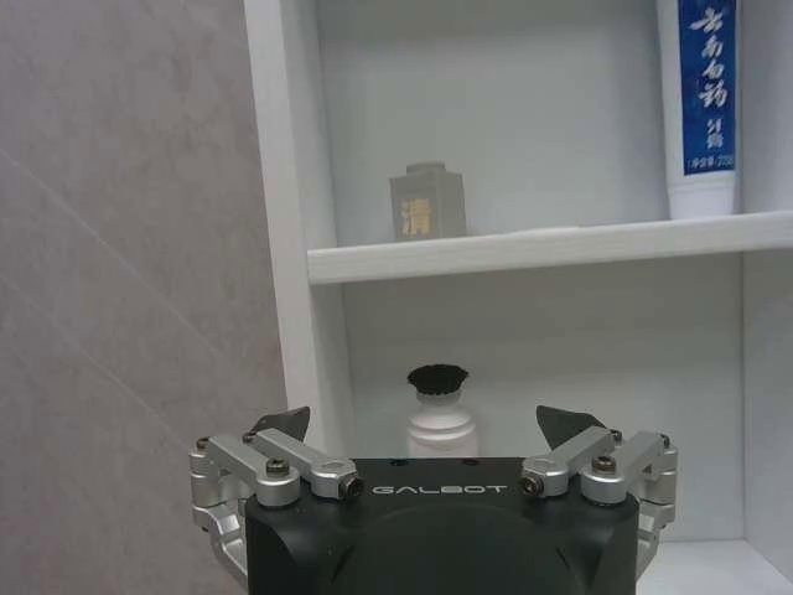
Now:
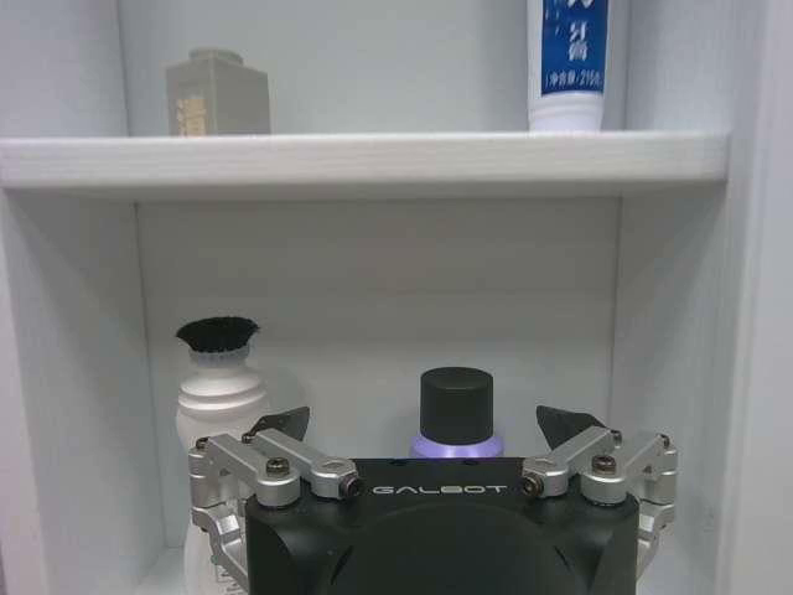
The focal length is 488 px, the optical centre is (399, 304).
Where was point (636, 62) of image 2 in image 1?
[753, 137]
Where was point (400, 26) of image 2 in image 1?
[551, 122]
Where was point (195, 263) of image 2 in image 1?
[387, 320]
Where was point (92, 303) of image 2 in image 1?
[333, 359]
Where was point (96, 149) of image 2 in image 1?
[374, 252]
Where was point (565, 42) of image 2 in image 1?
[704, 135]
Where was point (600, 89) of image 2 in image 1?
[734, 169]
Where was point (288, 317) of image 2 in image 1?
[464, 360]
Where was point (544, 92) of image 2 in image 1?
[687, 173]
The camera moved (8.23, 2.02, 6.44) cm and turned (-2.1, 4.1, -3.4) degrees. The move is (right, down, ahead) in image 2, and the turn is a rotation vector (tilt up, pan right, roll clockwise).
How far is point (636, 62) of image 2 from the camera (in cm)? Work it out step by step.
Match in image 1: (753, 137)
Lens distortion: small
Without the rotation = (753, 137) rotated by (2.1, -4.1, 3.4) degrees = (715, 145)
Disparity in y = 145 − 62 = 83 px
Pixels from centre = 145 − 304 = -159 px
Depth = (focal length × move down − pixels from centre × move ahead) ÷ disparity = (488 × 2.02 − (-159) × 6.44) ÷ 83 = (985.76 − (-1023.96)) ÷ 83 = 2009.72 ÷ 83 = 24.2 cm
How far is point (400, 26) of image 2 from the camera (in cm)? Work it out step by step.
Match in image 1: (551, 122)
Lens distortion: small
Without the rotation = (551, 122) rotated by (2.1, -4.1, 3.4) degrees = (526, 114)
Disparity in x = 526 − 400 = 126 px
Pixels from centre = 526 − 399 = 127 px
Depth = (focal length × move right − pixels from centre × move ahead) ÷ disparity = (488 × 8.23 − 127 × 6.44) ÷ 126 = (4016.24 − 817.88) ÷ 126 = 3198.36 ÷ 126 = 25.4 cm
